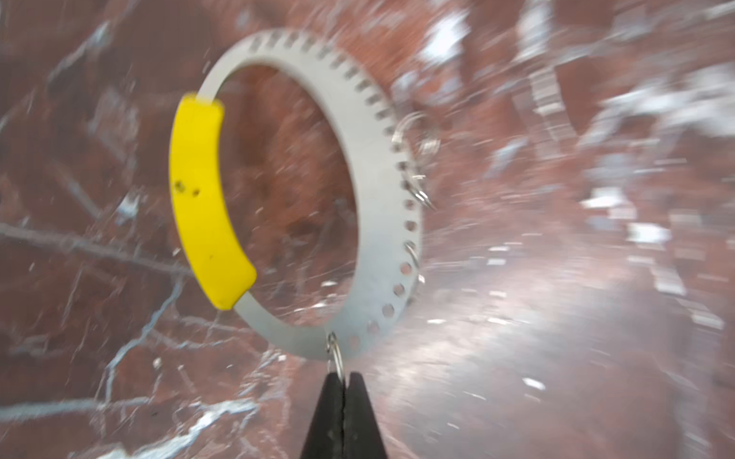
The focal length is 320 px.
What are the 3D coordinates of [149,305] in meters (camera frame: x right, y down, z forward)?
(-0.116, 0.037, 0.164)

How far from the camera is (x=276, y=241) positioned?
0.158 m

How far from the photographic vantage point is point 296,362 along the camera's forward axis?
0.167 metres

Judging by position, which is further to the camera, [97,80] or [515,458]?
[515,458]

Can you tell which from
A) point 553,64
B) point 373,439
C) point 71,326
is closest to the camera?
point 373,439

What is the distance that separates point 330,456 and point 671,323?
0.175 m

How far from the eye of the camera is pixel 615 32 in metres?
0.144

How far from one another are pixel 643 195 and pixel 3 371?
0.342 m

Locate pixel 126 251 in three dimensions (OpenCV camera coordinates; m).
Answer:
(-0.127, 0.011, 0.160)

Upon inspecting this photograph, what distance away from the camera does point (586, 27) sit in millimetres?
144

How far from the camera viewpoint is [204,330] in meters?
0.166

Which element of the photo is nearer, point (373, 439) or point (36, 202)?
point (373, 439)

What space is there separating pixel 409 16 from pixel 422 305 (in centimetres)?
12.7

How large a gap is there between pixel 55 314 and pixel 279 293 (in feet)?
0.414

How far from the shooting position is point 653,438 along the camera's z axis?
0.169 meters

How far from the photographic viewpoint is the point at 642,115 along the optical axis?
5.85 inches

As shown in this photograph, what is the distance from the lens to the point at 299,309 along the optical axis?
0.163 m
